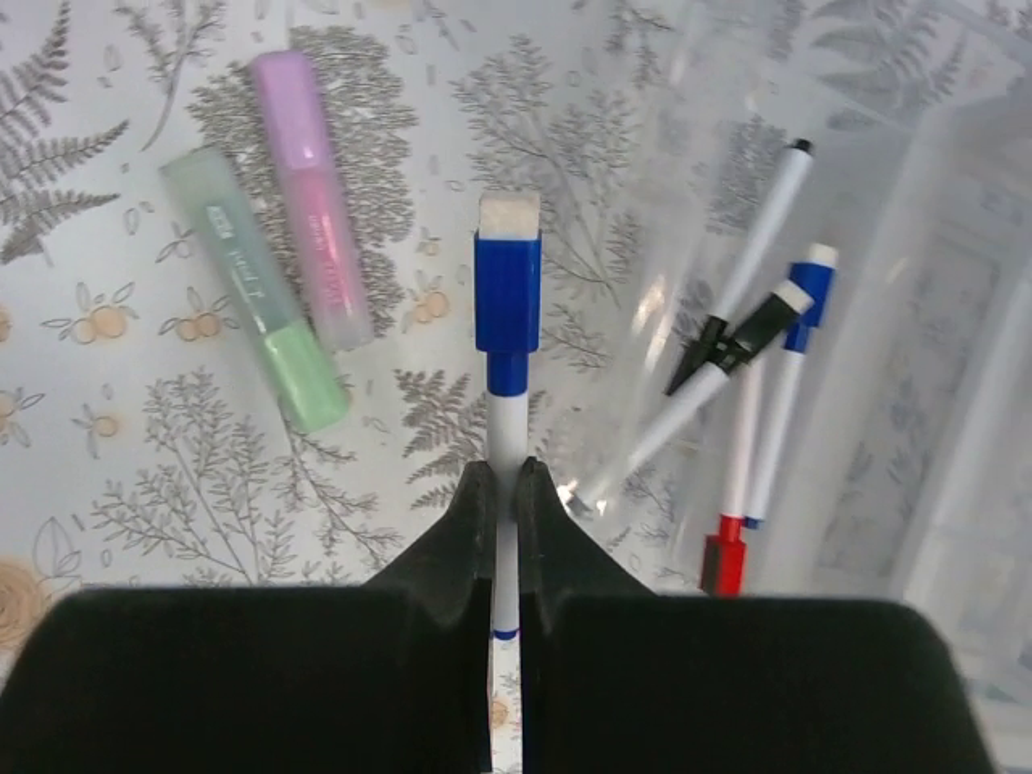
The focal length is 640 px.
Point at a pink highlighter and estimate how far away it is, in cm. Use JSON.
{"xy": [284, 73], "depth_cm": 23.8}
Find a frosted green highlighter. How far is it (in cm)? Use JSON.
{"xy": [202, 184], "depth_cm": 24.3}
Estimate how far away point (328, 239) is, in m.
0.26
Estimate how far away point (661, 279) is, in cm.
31.2
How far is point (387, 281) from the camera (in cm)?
27.8
